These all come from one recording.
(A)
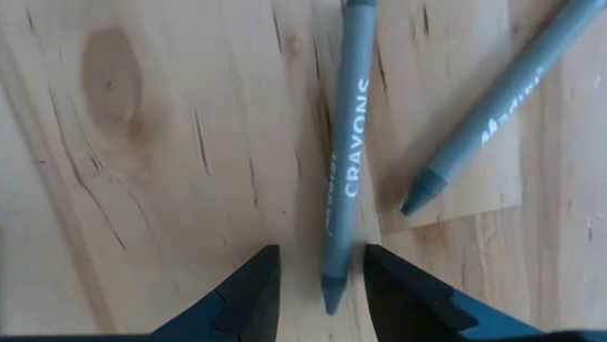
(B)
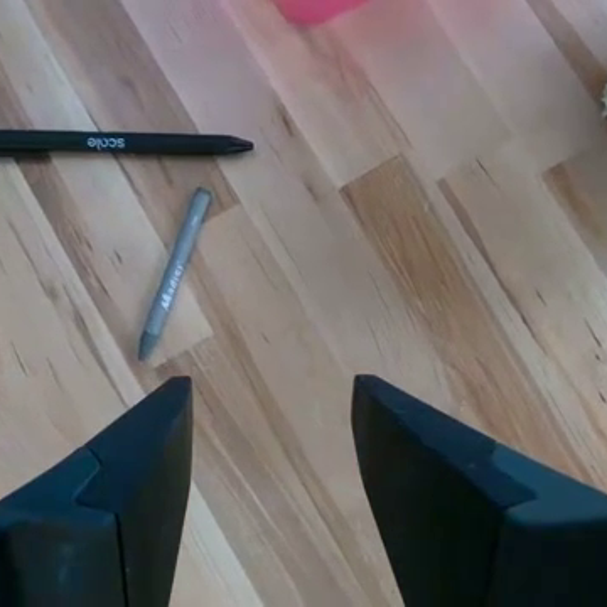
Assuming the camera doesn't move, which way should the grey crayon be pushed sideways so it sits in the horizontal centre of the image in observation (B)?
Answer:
Right
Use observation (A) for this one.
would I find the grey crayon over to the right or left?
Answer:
Right
